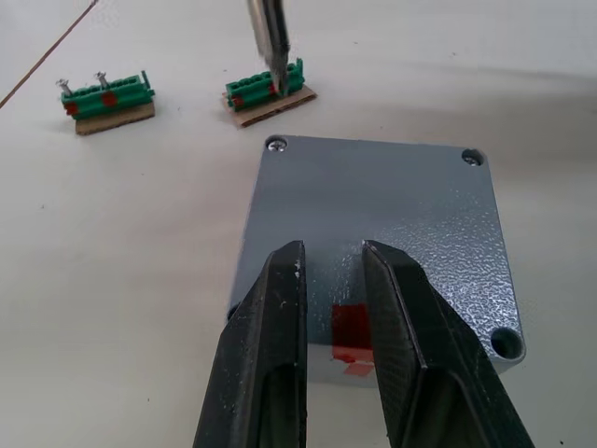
Prompt: Is the surface at (41,218) more in the foreground than the lid near (372,224)?
Response: no

Prompt: i need the depth for the surface at (359,250)
(Unit: mm) Number only.
Response: 105

Prompt: I want to know how far the screw near (274,144) is from the camera. (Unit: mm) Number only.
Response: 129

